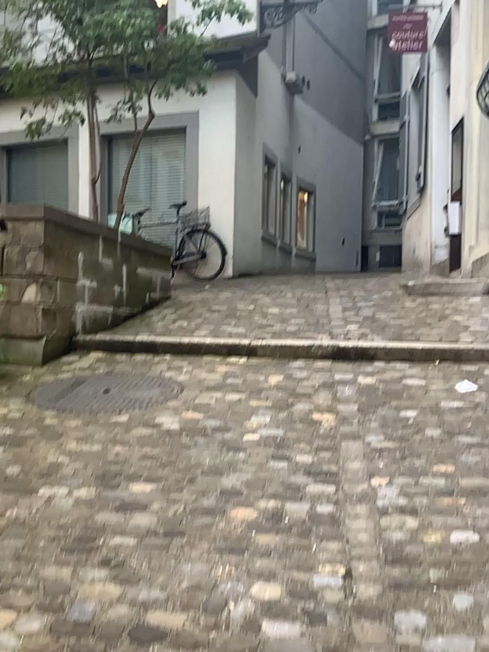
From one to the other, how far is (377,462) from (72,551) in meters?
1.18

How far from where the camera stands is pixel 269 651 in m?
1.93

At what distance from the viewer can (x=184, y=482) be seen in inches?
113

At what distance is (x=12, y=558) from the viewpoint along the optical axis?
2.33m

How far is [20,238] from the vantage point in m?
4.69

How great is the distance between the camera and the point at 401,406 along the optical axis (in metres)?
3.68

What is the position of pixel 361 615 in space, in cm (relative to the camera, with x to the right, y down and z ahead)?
(29, 71, 207)

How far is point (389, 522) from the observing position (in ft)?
8.41

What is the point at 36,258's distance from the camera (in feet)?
15.4

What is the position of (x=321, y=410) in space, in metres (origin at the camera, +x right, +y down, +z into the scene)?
(0.33, 0.36, 3.64)

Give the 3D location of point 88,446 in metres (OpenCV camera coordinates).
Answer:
(-0.58, 0.45, 3.19)

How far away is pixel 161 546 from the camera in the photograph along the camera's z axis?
2.40 metres

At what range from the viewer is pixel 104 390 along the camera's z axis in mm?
3924
